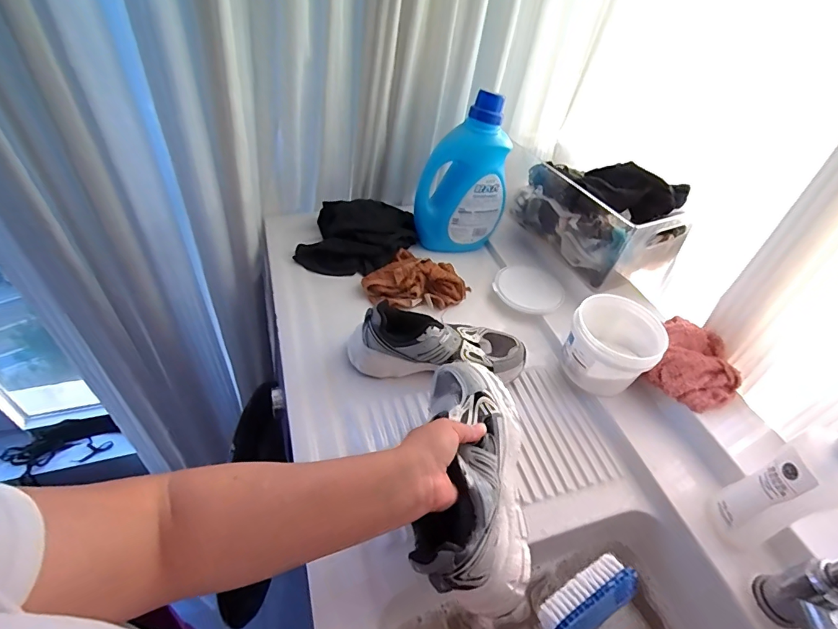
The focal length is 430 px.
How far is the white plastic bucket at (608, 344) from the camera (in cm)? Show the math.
Endpoints: (562, 346), (668, 346)
Physical span ~ 15.5 cm
Span in the image = 668 - 562 = 106 px
Depth = focal length * physical span / span in the image = 430 * 15.5 / 106 = 62.9 cm
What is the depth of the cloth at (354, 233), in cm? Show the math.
Endpoints: (299, 244), (415, 243)
Physical span ~ 21.2 cm
Span in the image = sqrt((415 - 299)**2 + (244 - 243)**2) = 116 px
Depth = focal length * physical span / span in the image = 430 * 21.2 / 116 = 78.6 cm
